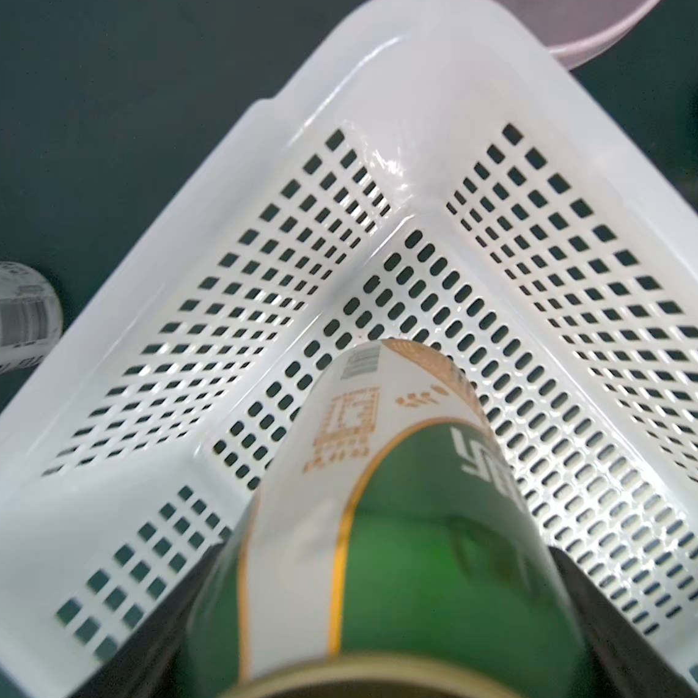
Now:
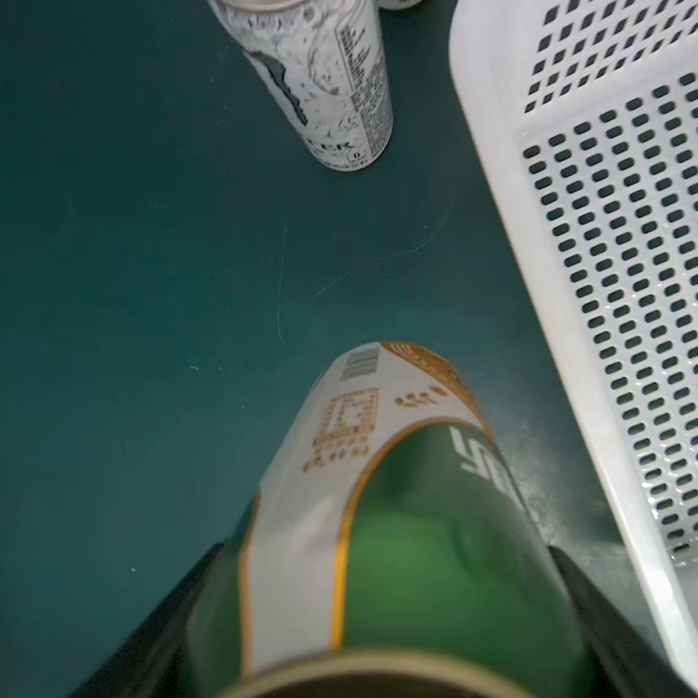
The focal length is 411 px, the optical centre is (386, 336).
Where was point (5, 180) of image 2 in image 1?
out of view
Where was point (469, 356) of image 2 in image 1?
hidden
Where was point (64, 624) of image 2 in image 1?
out of view
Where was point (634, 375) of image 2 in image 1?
hidden
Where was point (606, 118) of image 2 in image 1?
[278, 389]
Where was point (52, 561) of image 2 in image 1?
out of view
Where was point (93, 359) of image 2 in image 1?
out of view
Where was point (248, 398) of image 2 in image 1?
out of view
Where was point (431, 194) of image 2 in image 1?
hidden
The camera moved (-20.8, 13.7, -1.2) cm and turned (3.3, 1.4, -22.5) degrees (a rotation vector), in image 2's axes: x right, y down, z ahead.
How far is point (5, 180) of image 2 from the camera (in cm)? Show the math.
Same point in image 1: out of view, so can't triangulate
Depth ≈ 28.3 cm
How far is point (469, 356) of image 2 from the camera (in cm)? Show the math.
Same point in image 1: hidden, so can't triangulate
Depth ≈ 26.0 cm
